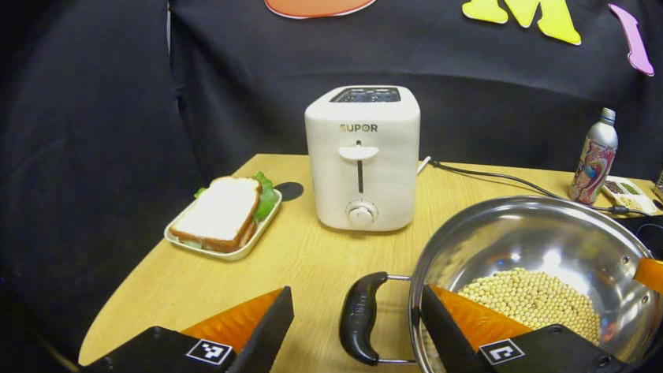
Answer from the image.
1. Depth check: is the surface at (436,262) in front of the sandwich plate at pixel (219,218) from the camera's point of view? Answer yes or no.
yes
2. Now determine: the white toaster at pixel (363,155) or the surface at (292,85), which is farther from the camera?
the surface at (292,85)
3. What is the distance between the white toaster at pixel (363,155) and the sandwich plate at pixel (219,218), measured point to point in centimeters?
approximately 17.4 centimetres
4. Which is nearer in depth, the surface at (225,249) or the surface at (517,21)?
the surface at (225,249)
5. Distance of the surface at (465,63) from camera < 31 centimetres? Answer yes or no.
no
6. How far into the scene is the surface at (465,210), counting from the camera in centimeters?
approximately 18.8 centimetres
